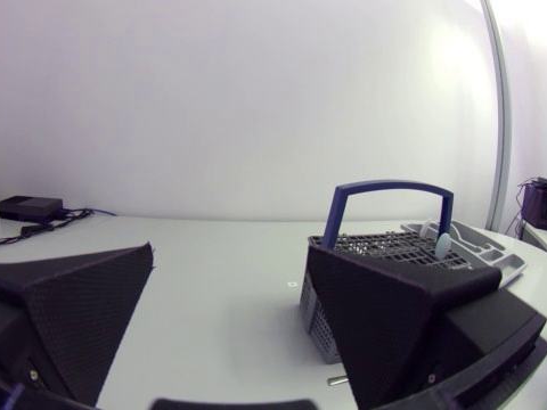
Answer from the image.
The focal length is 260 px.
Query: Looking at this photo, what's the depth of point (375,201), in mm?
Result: 904 mm
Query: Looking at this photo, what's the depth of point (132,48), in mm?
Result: 600 mm
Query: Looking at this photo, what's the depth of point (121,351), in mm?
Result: 242 mm
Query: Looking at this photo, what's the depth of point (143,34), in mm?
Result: 594 mm
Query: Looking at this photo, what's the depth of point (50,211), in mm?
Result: 570 mm
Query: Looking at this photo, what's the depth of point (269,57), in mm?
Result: 698 mm
